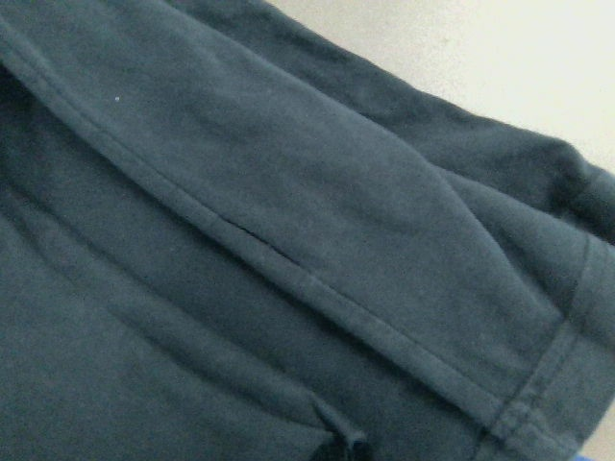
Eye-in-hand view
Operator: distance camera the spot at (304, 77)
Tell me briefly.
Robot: Maybe 17.1 centimeters.
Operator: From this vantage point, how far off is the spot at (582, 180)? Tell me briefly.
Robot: It's roughly 15.6 centimeters from the lens.
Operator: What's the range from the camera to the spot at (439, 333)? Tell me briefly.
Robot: 14.7 centimeters from the camera.
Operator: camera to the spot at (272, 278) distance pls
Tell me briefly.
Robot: That's 15.3 centimeters.
